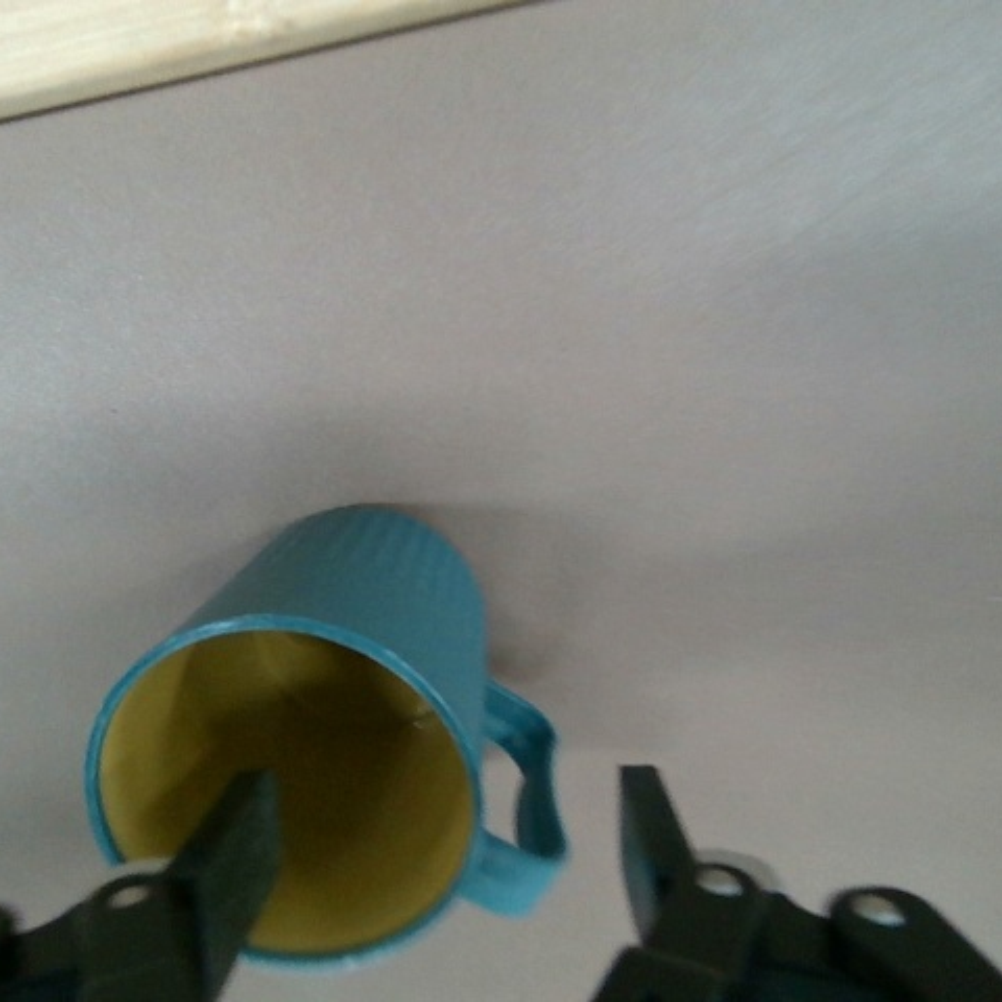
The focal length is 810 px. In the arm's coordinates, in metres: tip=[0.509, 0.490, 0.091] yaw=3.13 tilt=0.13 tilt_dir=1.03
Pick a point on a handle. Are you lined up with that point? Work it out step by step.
Handle: at (510, 877)
Going straight down, the gripper lands at: (481, 632)
Gap right in the picture ~ 0.013 m
Gap up in the picture ~ -0.024 m
Picture right, in the arm's axes = (cos(yaw), sin(yaw)) = (cos(3.13), sin(3.13)) = (-1.000, 0.012)
Picture up, in the arm's axes = (-sin(yaw), cos(yaw)) = (-0.012, -1.000)
Move = gap right * picture right + gap up * picture up = 0.013 * (-1.000, 0.012) + (-0.024) * (-0.012, -1.000) = (-0.013, 0.024) m
New position = tip + move = (0.509, 0.490) + (-0.013, 0.024) = (0.496, 0.514) m
Length of the move = sqrt((-0.013)**2 + 0.024**2) = 0.027 m
Lined up (within 0.02 m)? 0.027 >= 0.02, so no
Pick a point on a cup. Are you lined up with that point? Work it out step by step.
Cup: at (330, 669)
Going straight down, the gripper lands at: (481, 632)
Gap right in the picture ~ -0.044 m
Gap up in the picture ~ -0.008 m
Picture right, in the arm's axes = (cos(yaw), sin(yaw)) = (cos(3.13), sin(3.13)) = (-1.000, 0.012)
Picture up, in the arm's axes = (-sin(yaw), cos(yaw)) = (-0.012, -1.000)
Move = gap right * picture right + gap up * picture up = -0.044 * (-1.000, 0.012) + (-0.008) * (-0.012, -1.000) = (0.044, 0.007) m
New position = tip + move = (0.509, 0.490) + (0.044, 0.007) = (0.553, 0.497) m
Length of the move = sqrt(0.044**2 + 0.007**2) = 0.045 m
Lined up (within 0.02 m)? 0.045 >= 0.02, so no
